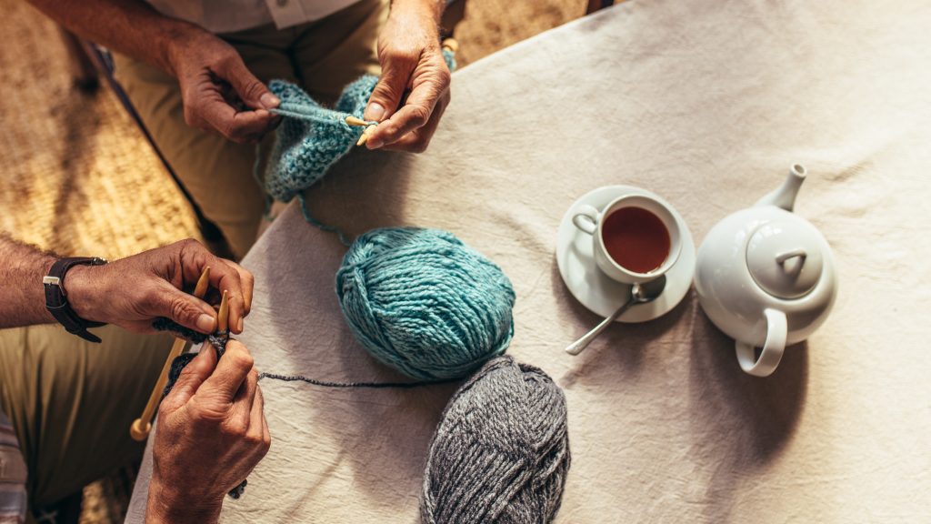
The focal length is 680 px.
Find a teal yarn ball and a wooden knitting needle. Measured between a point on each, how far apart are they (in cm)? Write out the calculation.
Teal yarn ball: at (425, 302), depth ≈ 63.1 cm
Wooden knitting needle: at (163, 377), depth ≈ 68.5 cm
Gap in the image plane ≈ 28.0 cm
Depth gap = 68.5 − 63.1 = 5.4 cm
Straight-line distance = √(gap in the image plane² + depth gap²) = √(28.0² + 5.4²) = 28.5 cm
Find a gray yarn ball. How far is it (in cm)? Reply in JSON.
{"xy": [499, 449], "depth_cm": 61.2}
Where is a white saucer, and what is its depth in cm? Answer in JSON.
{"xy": [600, 283], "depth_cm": 72.9}
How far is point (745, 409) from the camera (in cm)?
70.5
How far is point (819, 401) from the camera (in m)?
0.710
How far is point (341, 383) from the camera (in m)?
0.682
